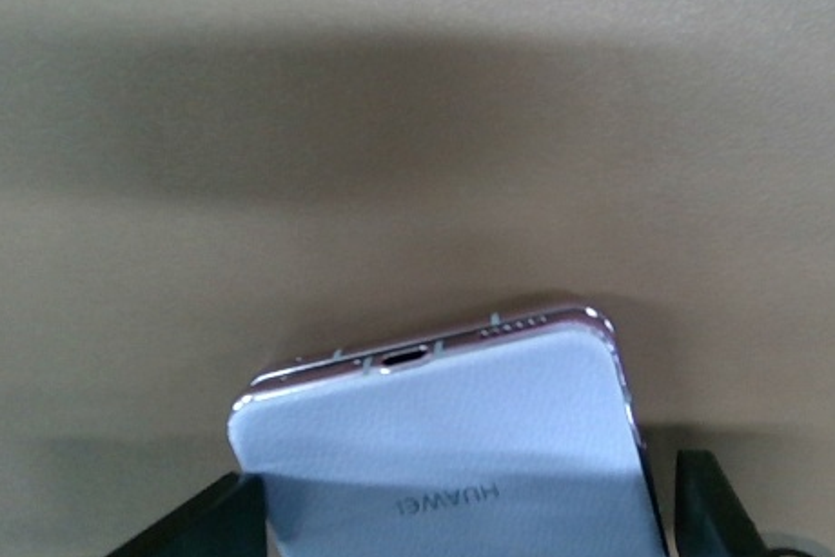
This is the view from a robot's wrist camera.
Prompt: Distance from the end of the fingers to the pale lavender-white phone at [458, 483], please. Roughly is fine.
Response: approx. 3 centimeters

